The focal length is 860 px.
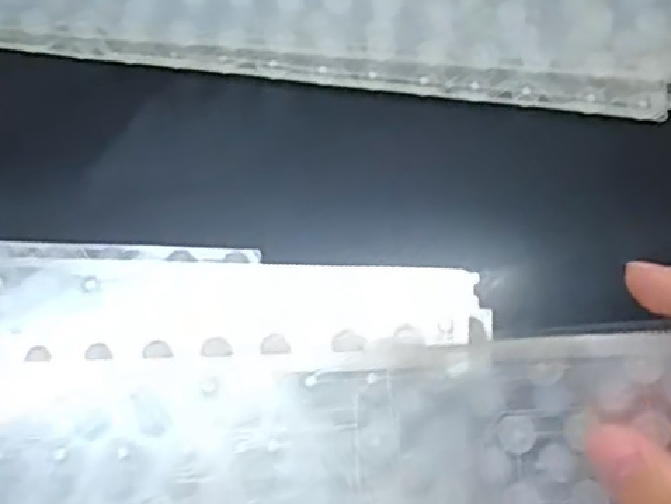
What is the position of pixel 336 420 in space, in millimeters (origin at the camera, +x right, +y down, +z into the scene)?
(0, 51, 263)

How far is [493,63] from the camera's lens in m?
0.315

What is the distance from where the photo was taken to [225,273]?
0.292 meters

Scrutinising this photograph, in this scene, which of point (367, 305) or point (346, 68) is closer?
point (367, 305)

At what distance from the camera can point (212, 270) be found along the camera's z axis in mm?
293

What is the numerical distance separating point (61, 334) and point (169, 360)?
3.8cm

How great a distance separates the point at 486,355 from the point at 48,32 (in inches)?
8.22

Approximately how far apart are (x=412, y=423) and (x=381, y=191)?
0.282 ft

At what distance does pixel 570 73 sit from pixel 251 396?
6.45 inches

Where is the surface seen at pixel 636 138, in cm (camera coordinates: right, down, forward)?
(11.0, -4.2, 30.8)

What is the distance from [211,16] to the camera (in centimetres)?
33.3

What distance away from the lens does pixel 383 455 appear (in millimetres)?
258

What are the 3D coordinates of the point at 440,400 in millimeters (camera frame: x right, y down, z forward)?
(32, 45, 262)

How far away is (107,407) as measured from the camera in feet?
0.892

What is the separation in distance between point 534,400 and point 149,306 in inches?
5.04

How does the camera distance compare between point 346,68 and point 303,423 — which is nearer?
point 303,423

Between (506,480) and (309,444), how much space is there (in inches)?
2.35

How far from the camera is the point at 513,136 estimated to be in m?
0.310

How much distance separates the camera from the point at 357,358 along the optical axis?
0.269 m

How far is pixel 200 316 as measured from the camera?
0.284 metres
